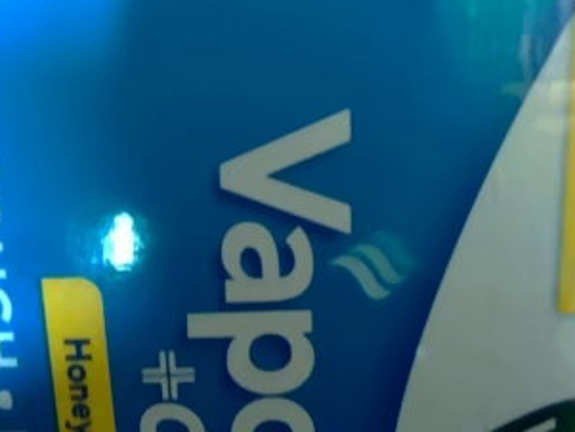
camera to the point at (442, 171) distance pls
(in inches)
2.2 inches.
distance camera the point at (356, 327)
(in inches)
The camera is 2.3 inches from the point at (356, 327).
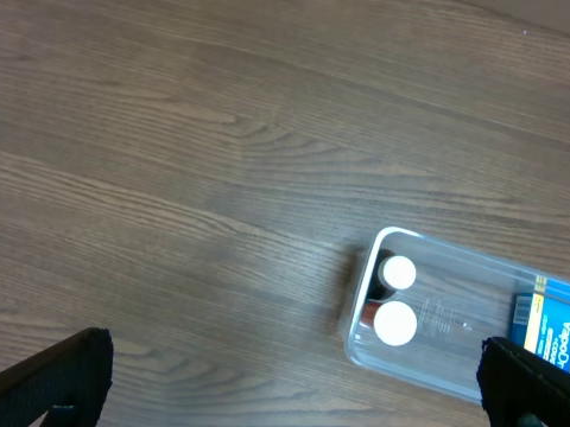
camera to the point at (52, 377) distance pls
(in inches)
2.9 inches.
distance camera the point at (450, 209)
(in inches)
The camera is 18.6 inches from the point at (450, 209).
